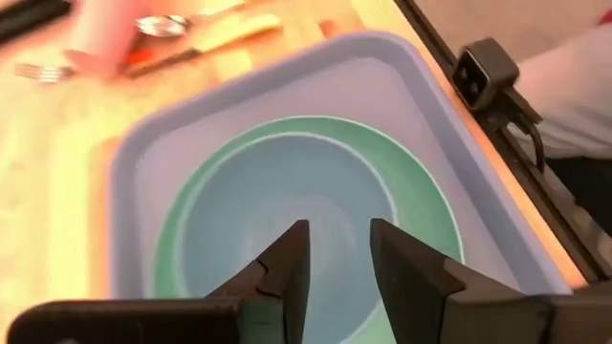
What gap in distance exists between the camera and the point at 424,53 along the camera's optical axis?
0.32 m

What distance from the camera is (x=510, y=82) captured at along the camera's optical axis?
0.24 m

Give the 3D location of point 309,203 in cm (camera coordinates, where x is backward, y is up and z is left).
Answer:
(-26.4, -2.4, -0.1)

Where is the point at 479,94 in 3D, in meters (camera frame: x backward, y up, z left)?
(-0.254, 0.067, -0.141)

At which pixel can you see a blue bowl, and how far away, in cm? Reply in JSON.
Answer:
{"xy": [286, 191], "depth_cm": 26.4}

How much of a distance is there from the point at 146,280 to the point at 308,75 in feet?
0.87

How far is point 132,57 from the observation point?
422 mm

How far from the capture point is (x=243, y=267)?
0.26 m

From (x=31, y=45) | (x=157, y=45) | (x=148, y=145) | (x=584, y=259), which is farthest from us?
(x=31, y=45)

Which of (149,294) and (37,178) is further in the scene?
(37,178)

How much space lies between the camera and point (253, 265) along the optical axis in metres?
0.07

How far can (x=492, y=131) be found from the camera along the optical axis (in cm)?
27.5

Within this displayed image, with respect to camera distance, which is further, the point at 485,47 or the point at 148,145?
the point at 148,145

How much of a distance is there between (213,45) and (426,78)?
0.27 m

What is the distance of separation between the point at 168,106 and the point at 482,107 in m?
0.32

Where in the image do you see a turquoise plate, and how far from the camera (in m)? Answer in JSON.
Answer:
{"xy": [420, 200], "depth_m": 0.245}

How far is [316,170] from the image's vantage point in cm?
25.2

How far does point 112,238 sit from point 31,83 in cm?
33.9

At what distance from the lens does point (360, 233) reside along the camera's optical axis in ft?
0.81
